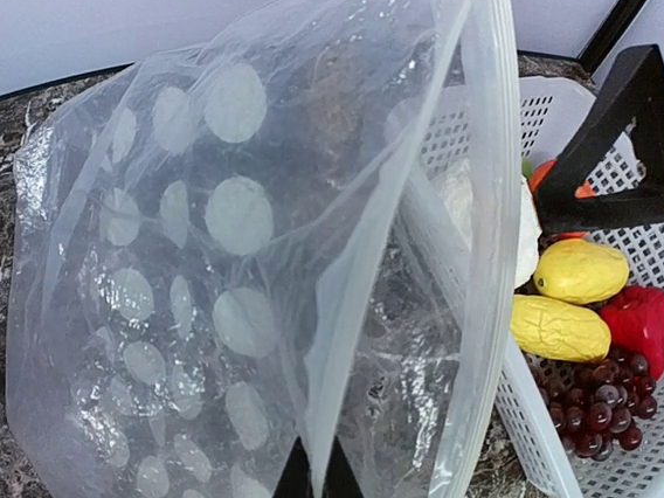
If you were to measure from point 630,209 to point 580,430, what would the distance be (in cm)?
21.0

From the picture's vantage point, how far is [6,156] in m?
0.318

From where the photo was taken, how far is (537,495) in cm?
26.8

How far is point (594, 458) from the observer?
0.235 meters

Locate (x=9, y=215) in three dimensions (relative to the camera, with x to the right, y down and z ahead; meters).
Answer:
(-0.306, -0.030, 0.294)

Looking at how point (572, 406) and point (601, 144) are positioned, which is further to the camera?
point (572, 406)

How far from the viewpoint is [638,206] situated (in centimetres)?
11.2

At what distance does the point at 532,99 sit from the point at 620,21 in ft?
1.385

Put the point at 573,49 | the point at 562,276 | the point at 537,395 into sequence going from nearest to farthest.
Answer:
the point at 537,395 < the point at 562,276 < the point at 573,49

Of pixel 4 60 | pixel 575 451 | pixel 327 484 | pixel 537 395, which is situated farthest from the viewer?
pixel 4 60

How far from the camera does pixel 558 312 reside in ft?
0.928

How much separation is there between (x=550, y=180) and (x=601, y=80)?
0.695 meters

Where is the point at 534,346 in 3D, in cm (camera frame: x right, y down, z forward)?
(16.2, 7.8, 28.6)

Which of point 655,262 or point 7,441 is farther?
point 655,262

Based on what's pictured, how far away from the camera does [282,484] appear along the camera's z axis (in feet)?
0.228

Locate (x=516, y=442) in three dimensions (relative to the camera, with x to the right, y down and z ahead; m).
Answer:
(0.145, 0.150, 0.267)

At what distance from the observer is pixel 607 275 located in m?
0.298

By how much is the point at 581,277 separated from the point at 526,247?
0.061m

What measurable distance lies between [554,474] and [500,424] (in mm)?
111

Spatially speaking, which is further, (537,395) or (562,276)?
(562,276)

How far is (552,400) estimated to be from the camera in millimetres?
274

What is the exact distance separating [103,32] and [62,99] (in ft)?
0.302

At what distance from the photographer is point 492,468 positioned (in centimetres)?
27.6
